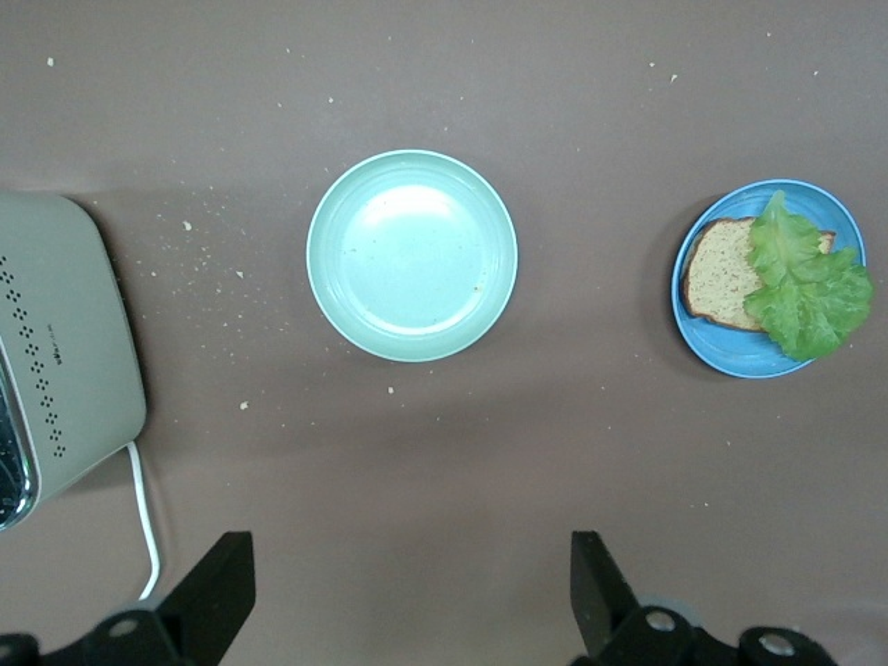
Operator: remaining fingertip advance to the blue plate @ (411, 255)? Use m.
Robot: 0.370
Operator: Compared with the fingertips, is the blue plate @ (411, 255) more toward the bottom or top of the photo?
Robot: top
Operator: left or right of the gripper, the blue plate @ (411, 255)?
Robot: left
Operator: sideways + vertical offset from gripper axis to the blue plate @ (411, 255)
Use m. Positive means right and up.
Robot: (-0.026, 0.111)
